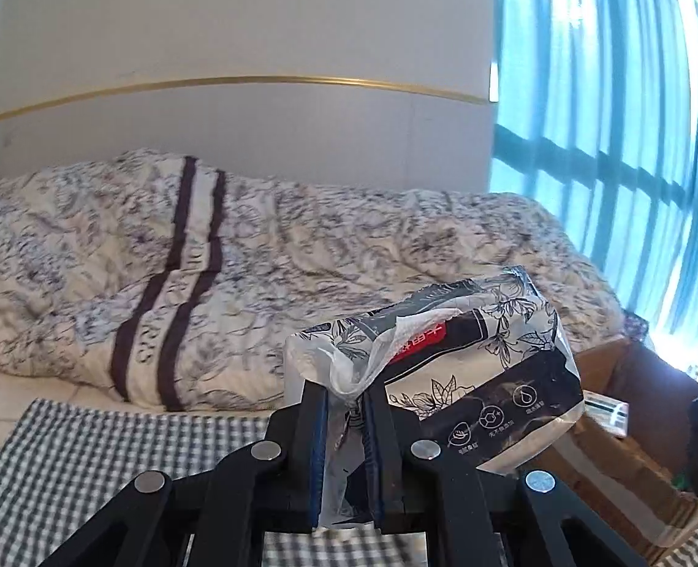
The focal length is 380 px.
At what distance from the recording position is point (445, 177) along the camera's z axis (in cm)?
129.9

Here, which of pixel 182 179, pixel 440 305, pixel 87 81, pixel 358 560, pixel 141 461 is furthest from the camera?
pixel 87 81

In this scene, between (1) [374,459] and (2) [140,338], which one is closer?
(1) [374,459]

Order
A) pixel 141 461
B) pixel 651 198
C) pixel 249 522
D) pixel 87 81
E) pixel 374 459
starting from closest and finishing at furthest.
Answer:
pixel 249 522, pixel 374 459, pixel 141 461, pixel 87 81, pixel 651 198

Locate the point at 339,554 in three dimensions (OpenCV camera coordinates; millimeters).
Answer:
(-8, 283, 321)

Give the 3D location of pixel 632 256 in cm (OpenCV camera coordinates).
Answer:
(160.8, -15.1, 169.9)

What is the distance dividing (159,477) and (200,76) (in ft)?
4.28

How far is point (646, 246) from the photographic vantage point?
5.441 ft

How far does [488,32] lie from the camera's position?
1119 millimetres

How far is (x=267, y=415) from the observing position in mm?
526

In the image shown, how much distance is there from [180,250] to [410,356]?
0.74 m

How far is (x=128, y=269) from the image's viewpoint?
2.275 feet

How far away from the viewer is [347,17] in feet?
3.43

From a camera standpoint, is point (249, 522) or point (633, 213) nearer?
point (249, 522)

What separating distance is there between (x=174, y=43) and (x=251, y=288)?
3.052ft

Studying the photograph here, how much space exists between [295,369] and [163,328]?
568 millimetres

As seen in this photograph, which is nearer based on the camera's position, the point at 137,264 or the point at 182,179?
the point at 137,264

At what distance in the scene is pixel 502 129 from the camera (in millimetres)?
1327

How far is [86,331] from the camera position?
1.685ft

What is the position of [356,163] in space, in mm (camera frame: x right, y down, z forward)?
(26, -405, 1232)

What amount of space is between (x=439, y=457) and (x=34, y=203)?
927 millimetres

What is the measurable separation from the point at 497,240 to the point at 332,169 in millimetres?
635

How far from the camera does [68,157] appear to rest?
103.4 centimetres
